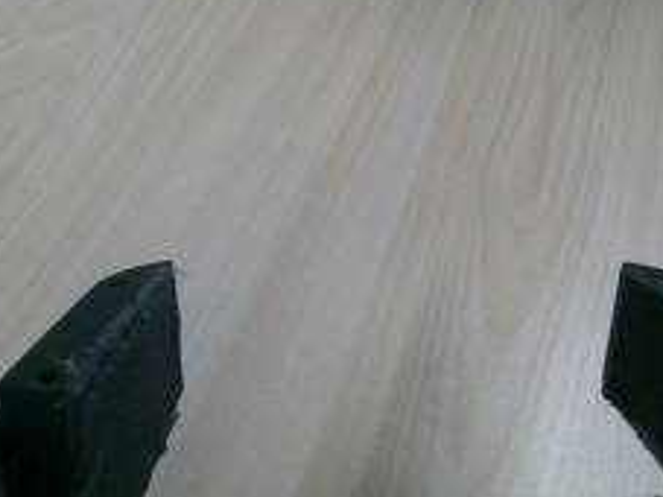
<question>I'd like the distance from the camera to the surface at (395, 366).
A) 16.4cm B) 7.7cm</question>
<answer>A)</answer>
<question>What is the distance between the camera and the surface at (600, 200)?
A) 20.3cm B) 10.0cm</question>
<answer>A)</answer>
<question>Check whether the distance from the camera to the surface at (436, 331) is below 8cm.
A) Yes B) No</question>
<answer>B)</answer>
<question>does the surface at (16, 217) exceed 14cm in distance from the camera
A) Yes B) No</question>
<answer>A)</answer>
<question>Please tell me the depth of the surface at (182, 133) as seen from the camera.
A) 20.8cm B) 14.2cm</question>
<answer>A)</answer>
